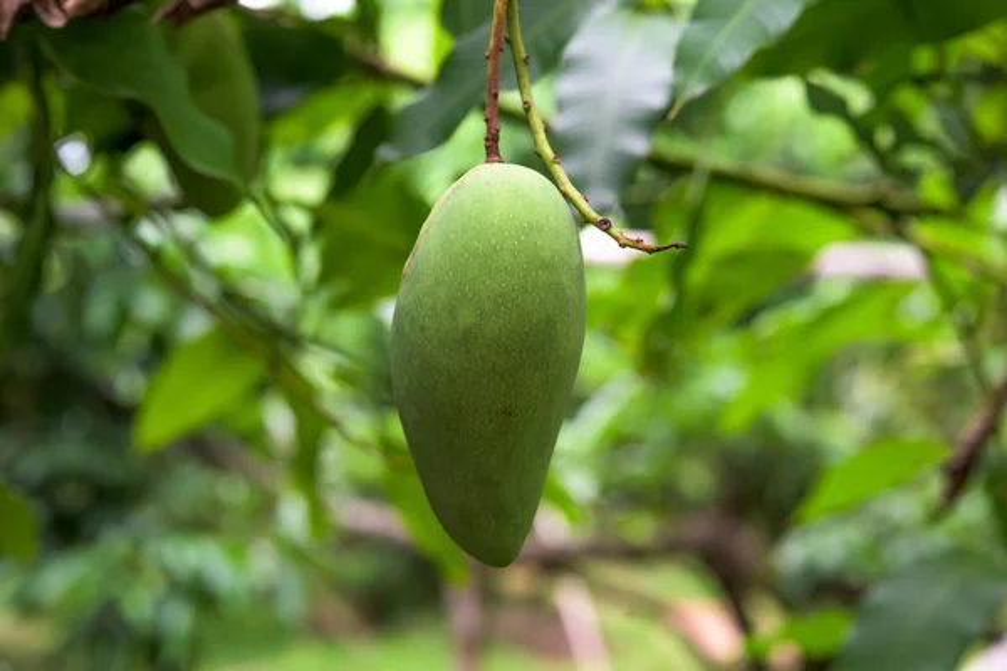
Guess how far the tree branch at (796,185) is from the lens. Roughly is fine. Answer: around 90 cm
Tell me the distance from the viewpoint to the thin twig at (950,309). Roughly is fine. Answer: around 89 cm
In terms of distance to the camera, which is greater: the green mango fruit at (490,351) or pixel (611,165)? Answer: pixel (611,165)
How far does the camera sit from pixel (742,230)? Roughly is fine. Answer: around 97 cm
